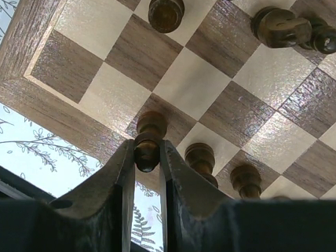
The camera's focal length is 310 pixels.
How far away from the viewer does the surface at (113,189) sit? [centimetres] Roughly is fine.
Looks like 9 centimetres.
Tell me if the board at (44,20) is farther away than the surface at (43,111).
no
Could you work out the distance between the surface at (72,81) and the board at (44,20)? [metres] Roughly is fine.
Approximately 0.03 metres.
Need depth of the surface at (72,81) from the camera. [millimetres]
About 165 millimetres.
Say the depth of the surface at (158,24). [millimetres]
It's about 121 millimetres away.
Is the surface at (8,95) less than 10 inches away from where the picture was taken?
yes
